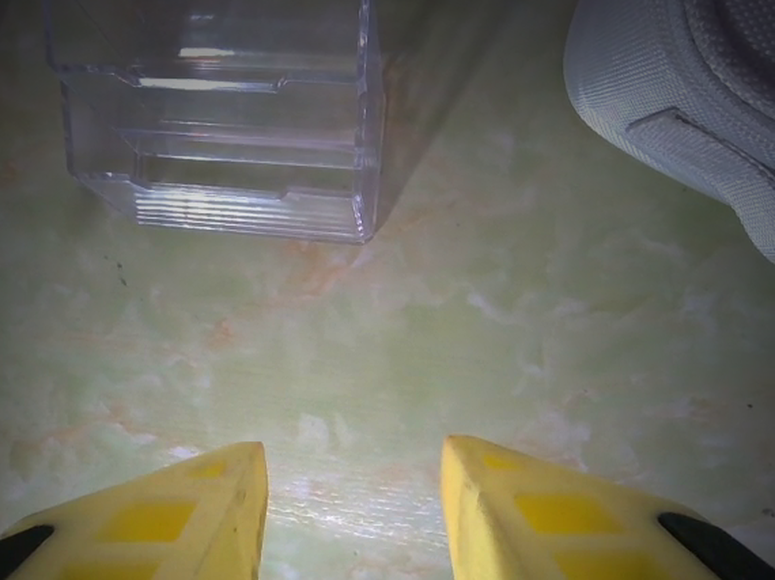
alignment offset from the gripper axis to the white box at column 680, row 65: 73 mm to the right, 62 mm up.
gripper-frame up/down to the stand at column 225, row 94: 42 mm up.
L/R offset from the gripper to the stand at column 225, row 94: 51 mm to the left.
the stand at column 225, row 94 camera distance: 219 mm.
